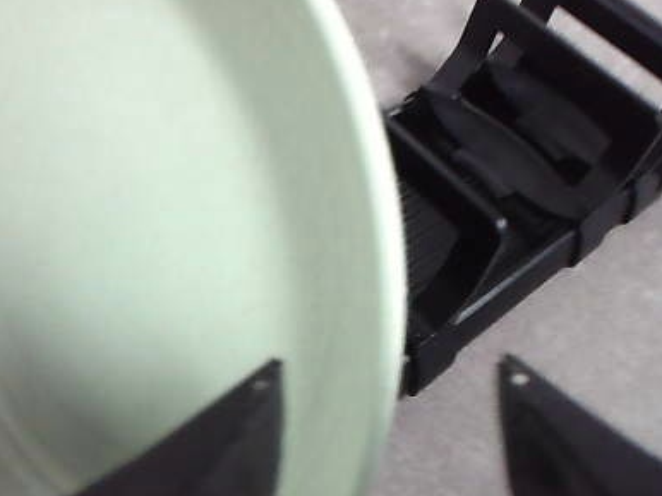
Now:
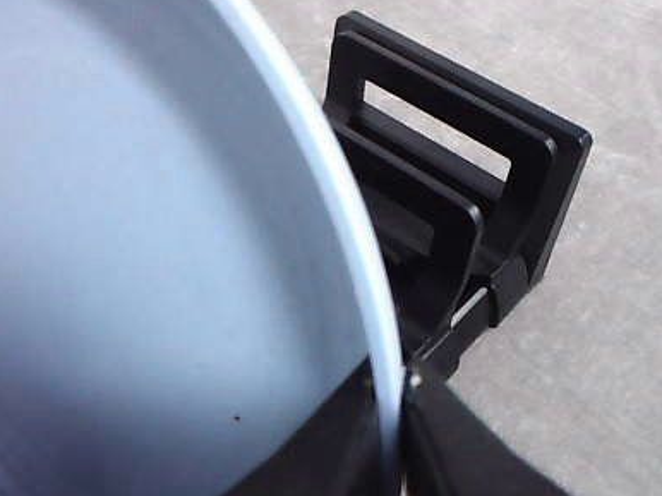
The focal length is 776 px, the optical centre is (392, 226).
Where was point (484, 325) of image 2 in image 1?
[618, 220]
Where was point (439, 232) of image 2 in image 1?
[622, 132]
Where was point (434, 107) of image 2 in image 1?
[617, 40]
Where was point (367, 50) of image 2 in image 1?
out of view
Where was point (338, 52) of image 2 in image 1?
out of view
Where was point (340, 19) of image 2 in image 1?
out of view
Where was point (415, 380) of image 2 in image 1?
on the gripper
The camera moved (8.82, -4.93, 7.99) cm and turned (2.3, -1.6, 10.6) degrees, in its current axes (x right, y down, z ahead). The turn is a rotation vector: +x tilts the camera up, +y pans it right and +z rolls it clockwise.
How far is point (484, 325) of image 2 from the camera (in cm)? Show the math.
Same point in image 1: (618, 220)
Lens distortion: small
With the camera's turn undone = (618, 220) rotated by (-2.3, 1.6, -10.6) degrees = (639, 207)
Disparity in x = 639 − 484 = 155 px
Pixels from centre = 639 − 392 = 247 px
Depth = (focal length × move right − pixels from centre × move ahead) ÷ disparity = (776 × 8.82 − 247 × 7.99) ÷ 155 = (6844.32 − 1973.53) ÷ 155 = 4870.79 ÷ 155 = 31.4 cm
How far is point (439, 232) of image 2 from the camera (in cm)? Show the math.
Same point in image 1: (622, 132)
Lens distortion: small
With the camera's turn undone = (622, 132) rotated by (-2.3, 1.6, -10.6) degrees = (626, 120)
Disparity in x = 626 − 439 = 187 px
Pixels from centre = 626 − 392 = 234 px
Depth = (focal length × move right − pixels from centre × move ahead) ÷ disparity = (776 × 8.82 − 234 × 7.99) ÷ 187 = (6844.32 − 1869.66) ÷ 187 = 4974.66 ÷ 187 = 26.6 cm
